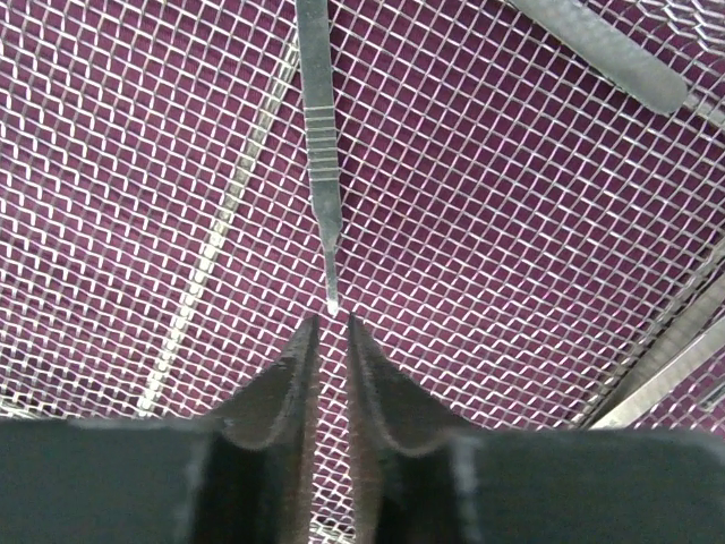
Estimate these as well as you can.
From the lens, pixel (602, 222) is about 16.2 cm away.
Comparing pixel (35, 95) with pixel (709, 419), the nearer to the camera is pixel (35, 95).
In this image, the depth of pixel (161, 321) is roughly 17.5 cm.
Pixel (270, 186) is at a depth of 15.7 cm.
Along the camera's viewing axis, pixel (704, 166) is 15.5 cm out.
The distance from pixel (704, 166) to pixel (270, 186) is 13.5 cm.
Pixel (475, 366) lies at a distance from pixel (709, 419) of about 9.5 cm.
